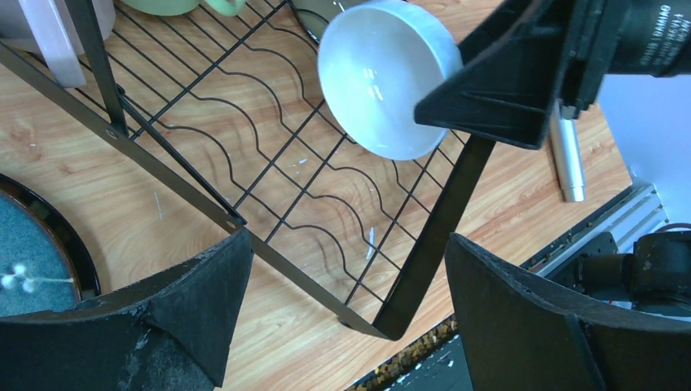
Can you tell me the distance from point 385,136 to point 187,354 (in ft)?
0.74

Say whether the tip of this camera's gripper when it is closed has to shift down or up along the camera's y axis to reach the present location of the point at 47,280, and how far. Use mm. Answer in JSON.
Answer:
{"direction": "down", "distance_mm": 29}

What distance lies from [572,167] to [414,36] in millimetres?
405

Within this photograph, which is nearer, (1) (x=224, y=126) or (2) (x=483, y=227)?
(1) (x=224, y=126)

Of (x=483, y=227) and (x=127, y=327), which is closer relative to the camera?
(x=127, y=327)

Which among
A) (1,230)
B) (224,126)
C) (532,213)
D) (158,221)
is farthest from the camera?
(532,213)

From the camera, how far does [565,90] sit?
0.669 feet

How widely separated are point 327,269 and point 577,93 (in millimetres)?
239

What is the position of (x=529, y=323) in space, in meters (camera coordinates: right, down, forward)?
(0.042, 0.029, 0.082)

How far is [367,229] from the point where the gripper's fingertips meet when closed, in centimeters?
21.2

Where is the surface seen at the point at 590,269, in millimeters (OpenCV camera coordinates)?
(325, 96, 476)

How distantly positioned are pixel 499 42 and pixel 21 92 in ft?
1.07

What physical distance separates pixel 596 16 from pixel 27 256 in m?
0.33

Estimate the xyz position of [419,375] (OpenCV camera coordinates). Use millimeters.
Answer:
(68, 179, 356)

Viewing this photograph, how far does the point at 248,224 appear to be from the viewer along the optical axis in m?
0.31

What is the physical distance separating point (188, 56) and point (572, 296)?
13.38 inches

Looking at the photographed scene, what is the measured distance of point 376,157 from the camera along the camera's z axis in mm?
383

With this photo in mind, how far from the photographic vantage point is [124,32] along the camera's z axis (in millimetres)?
293

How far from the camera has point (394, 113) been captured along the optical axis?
276mm

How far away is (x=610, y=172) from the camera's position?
598mm

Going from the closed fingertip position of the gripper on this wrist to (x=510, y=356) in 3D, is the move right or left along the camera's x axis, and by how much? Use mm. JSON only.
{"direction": "right", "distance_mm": 42}

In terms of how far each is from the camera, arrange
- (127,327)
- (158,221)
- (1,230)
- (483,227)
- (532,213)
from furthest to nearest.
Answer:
(532,213)
(483,227)
(158,221)
(1,230)
(127,327)

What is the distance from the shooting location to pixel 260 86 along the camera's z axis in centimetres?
33.9

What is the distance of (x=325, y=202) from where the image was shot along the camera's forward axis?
1.135 feet

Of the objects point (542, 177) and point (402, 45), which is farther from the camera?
point (542, 177)

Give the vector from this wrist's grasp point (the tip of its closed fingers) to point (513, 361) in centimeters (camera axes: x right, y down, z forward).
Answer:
(4.3, 2.4, -6.0)

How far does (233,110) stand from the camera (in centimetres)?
32.3
